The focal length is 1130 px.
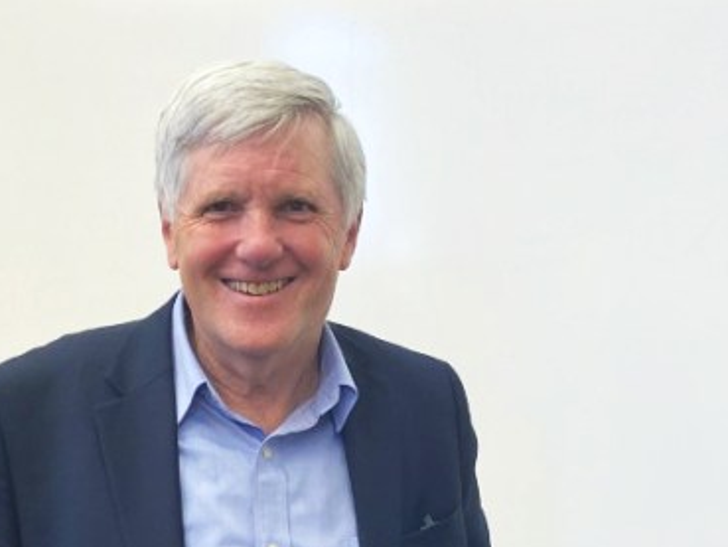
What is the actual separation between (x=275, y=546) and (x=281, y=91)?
39 centimetres

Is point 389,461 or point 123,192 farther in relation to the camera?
point 123,192

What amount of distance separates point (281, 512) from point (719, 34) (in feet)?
2.75

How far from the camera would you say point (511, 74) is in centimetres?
156

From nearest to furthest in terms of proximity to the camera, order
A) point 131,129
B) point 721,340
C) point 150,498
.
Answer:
point 150,498, point 721,340, point 131,129

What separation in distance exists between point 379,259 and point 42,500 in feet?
2.55

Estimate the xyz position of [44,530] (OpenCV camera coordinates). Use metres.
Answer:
(-0.28, 0.22, 0.95)

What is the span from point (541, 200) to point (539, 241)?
55mm

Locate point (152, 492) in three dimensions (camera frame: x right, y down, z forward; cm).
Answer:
(-18, 19, 94)

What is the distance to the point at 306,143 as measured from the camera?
38.5 inches

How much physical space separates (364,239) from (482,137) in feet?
0.73

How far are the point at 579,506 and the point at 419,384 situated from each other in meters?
0.50

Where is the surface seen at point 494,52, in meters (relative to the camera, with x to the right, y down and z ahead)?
(0.17, -0.30, 1.57)

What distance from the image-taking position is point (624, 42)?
1.49 m

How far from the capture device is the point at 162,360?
3.29 ft

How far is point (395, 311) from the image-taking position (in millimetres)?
1625

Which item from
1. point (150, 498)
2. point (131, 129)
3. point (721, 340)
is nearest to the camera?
point (150, 498)

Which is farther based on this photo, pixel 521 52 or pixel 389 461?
pixel 521 52

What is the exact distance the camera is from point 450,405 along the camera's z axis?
3.69 feet

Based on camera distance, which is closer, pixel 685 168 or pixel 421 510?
pixel 421 510

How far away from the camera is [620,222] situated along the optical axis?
149 cm

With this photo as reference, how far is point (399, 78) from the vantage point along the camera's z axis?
1.62 metres

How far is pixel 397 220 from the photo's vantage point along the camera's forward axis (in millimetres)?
1621
